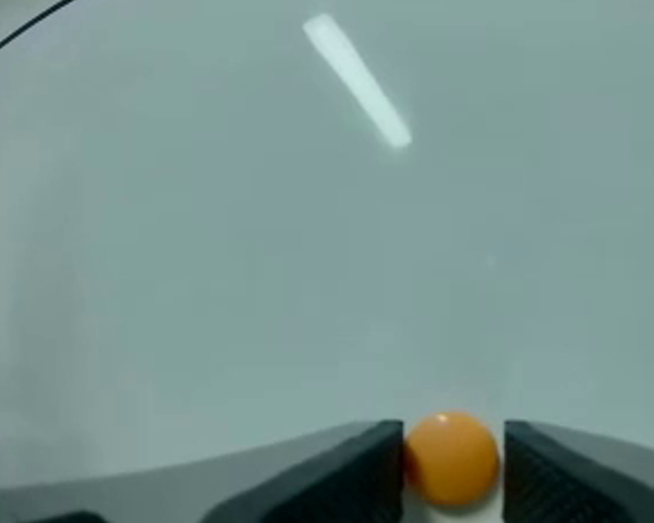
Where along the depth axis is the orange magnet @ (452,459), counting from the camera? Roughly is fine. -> 10 cm
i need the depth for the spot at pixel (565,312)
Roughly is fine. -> 10 cm
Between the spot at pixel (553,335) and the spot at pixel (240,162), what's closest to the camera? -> the spot at pixel (553,335)
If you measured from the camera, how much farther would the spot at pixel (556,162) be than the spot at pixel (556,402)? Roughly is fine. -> 2 cm
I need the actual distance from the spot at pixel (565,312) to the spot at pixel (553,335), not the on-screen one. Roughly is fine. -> 1 cm
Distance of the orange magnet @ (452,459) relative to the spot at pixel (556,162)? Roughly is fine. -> 12 cm
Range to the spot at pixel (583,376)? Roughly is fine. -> 9 cm
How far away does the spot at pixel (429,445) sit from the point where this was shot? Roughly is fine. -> 10 cm
